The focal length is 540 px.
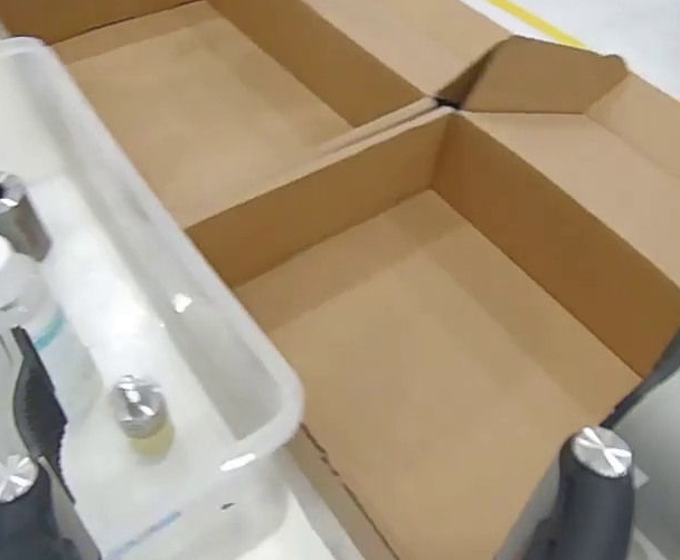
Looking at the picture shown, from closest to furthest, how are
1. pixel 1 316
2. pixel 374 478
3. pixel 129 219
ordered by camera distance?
pixel 1 316 < pixel 374 478 < pixel 129 219

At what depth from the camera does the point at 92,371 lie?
0.286 m

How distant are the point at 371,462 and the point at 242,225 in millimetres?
152

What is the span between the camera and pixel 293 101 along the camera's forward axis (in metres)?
0.465

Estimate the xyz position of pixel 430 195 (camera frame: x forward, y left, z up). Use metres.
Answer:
(0.411, -0.065, 0.065)

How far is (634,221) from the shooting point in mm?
335

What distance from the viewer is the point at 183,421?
0.956 ft

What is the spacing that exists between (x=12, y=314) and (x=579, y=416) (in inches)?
11.86

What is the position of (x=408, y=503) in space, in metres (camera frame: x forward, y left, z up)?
(0.274, -0.033, -0.116)

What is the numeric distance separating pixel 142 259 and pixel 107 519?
0.489ft

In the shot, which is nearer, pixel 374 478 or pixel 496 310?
pixel 374 478

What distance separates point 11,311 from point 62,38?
382mm

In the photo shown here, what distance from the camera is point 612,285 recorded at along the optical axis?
325 millimetres

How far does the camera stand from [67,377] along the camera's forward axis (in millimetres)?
261

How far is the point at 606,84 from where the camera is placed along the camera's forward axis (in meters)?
0.501

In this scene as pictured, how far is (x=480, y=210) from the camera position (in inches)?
15.27

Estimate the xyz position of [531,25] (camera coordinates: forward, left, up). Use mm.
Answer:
(1951, -685, 928)

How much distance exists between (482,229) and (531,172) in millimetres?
63

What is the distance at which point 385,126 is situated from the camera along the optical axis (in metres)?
0.352

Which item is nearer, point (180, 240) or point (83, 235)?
point (180, 240)

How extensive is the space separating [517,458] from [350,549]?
0.345ft

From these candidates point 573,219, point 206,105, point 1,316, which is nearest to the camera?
point 1,316

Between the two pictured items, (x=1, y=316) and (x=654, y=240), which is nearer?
(x=1, y=316)
